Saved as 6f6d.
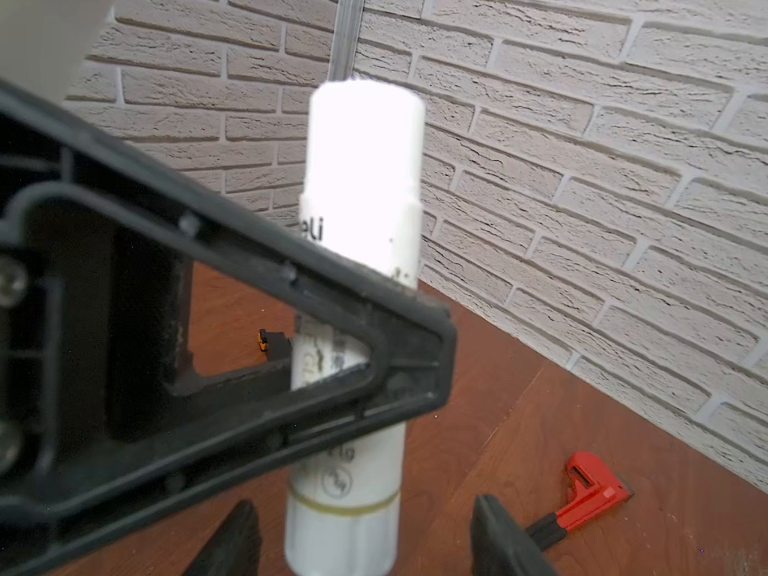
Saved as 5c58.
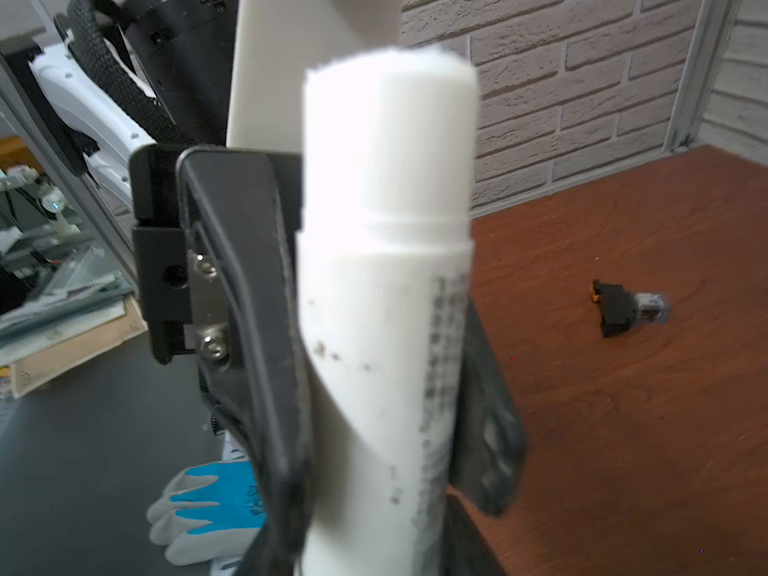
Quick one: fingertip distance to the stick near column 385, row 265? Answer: 74 millimeters, roughly.
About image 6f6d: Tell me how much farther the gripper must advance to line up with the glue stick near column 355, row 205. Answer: 7 millimeters.
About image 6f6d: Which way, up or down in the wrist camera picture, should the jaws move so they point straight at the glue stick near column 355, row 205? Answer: Move the hand up.
